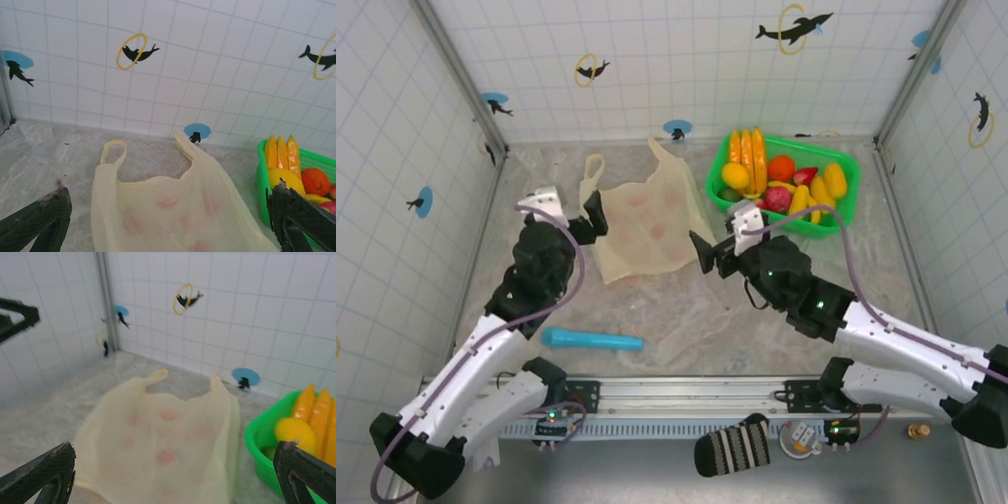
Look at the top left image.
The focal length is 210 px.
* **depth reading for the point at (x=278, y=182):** 46 centimetres
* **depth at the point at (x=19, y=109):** 60 centimetres
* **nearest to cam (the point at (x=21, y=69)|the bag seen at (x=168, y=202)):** the bag seen at (x=168, y=202)
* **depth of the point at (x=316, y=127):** 69 centimetres
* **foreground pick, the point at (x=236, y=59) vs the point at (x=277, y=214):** the point at (x=277, y=214)
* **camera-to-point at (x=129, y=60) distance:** 54 centimetres
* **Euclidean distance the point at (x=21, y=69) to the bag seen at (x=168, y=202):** 51 centimetres
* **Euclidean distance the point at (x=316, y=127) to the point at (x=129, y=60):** 64 centimetres
